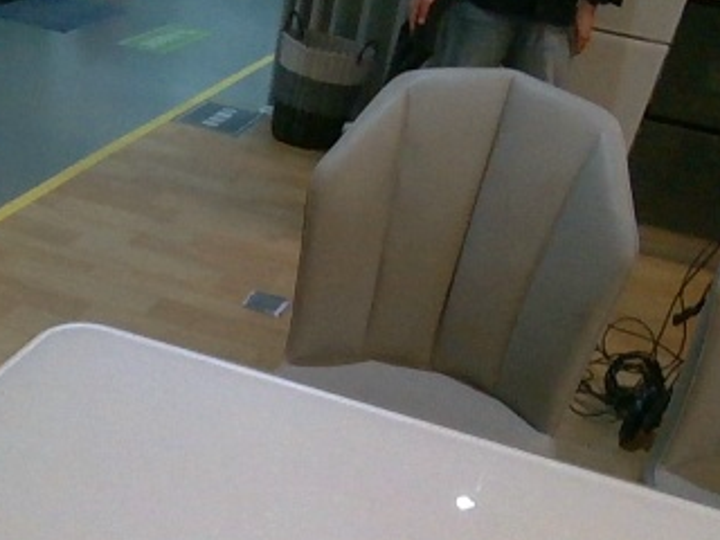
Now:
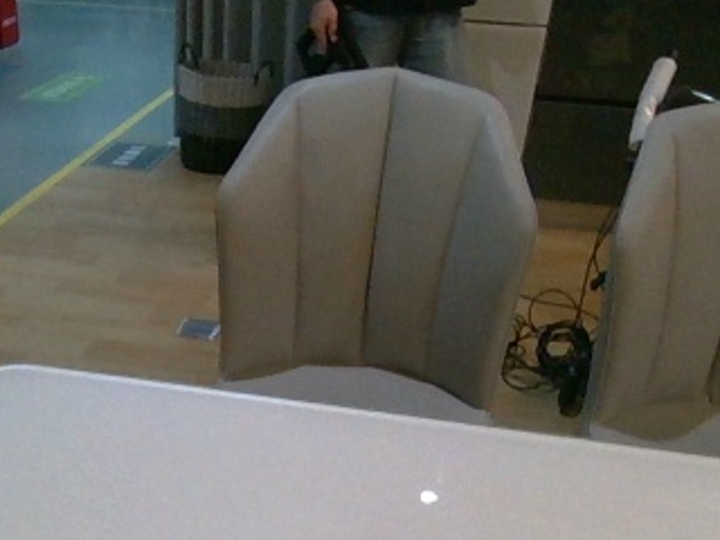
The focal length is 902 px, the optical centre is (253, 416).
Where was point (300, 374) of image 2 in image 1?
[365, 369]
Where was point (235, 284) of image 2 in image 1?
[315, 269]
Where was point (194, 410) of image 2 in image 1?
[264, 398]
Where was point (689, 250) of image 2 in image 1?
out of view
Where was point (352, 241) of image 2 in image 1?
[440, 243]
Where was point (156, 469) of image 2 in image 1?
[219, 454]
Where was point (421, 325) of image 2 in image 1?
[498, 338]
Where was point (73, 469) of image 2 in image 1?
[135, 441]
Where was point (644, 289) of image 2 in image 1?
out of view
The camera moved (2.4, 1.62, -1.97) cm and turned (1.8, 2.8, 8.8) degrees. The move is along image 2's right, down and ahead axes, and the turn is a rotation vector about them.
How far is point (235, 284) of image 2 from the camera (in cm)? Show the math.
In image 1: (315, 269)
Lens distortion: small
Without the rotation = (315, 269) rotated by (-1.8, -2.8, -8.8) degrees = (250, 294)
Parallax in x = 250 - 235 = 15 px
Pixels from centre = 250 - 253 = -3 px
Depth = (focal length * move right - pixels from centre * move ahead) / parallax = (902 * 2.4 - (-3) * (-1.97)) / 15 = (2164.8 - 5.91) / 15 = 2158.89 / 15 = 143.9 cm
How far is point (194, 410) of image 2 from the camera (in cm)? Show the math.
In image 1: (264, 398)
Lens distortion: small
Without the rotation = (264, 398) rotated by (-1.8, -2.8, -8.8) degrees = (219, 428)
Parallax in x = 219 - 194 = 25 px
Pixels from centre = 219 - 253 = -34 px
Depth = (focal length * move right - pixels from centre * move ahead) / parallax = (902 * 2.4 - (-34) * (-1.97)) / 25 = (2164.8 - 66.98) / 25 = 2097.82 / 25 = 83.9 cm
